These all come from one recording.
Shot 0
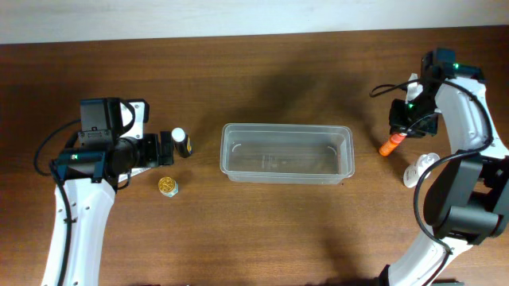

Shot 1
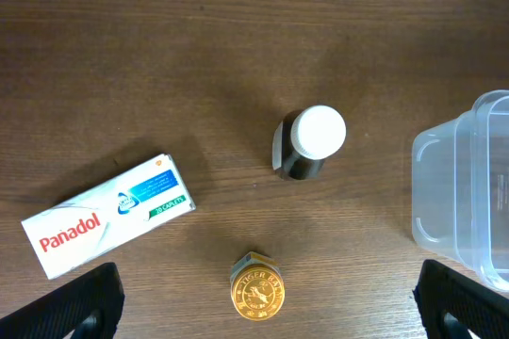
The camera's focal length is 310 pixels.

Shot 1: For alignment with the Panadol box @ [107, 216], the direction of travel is left.
